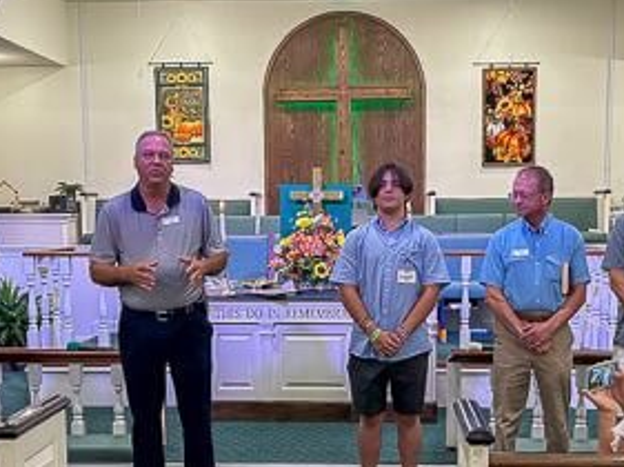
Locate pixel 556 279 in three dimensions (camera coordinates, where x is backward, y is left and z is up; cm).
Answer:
(-383, -99, -19)

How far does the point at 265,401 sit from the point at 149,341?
199 cm

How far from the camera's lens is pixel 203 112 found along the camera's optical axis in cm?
1105

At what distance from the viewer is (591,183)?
10.8 m

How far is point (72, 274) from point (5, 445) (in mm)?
5274

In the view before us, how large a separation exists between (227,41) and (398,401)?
772cm

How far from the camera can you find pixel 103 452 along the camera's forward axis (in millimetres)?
4757

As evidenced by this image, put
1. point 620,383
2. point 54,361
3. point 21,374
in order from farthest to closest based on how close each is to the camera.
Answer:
point 21,374
point 54,361
point 620,383

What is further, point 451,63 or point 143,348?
point 451,63

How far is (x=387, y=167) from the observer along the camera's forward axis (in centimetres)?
386

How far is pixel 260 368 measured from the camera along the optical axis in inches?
223

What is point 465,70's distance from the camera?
35.6 ft

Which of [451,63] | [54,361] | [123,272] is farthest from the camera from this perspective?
[451,63]

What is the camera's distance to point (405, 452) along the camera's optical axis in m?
3.98

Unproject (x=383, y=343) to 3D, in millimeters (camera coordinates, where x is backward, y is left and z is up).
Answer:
(-3810, -289, -447)

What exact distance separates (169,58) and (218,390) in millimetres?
6175

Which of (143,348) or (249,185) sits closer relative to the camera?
(143,348)

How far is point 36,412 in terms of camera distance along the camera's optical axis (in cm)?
254

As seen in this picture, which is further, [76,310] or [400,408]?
[76,310]

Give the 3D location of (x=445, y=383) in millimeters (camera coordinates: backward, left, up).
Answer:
(-5735, -819, -921)

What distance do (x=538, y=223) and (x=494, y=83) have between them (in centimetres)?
726

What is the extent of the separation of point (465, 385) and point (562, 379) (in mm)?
1356

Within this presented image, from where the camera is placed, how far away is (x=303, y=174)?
36.1 feet
